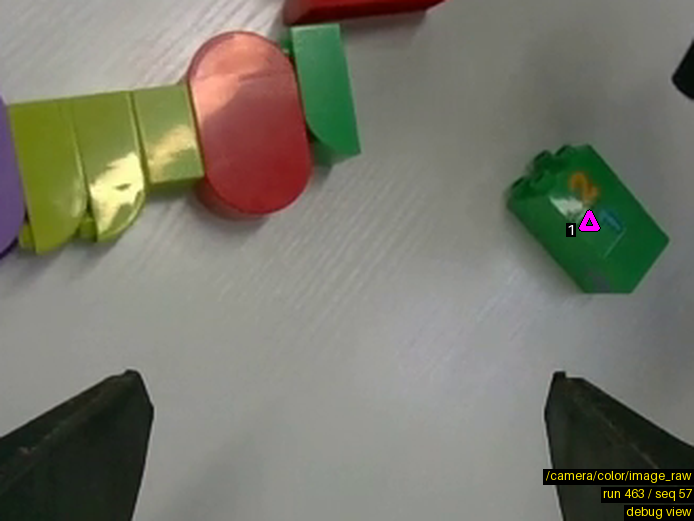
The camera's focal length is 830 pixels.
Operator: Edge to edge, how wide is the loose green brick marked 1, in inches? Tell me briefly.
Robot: It's about 1.7in across.
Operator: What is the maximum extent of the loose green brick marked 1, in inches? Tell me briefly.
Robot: around 2.7in
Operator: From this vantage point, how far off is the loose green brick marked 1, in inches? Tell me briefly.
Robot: Estimated at 13.3in.
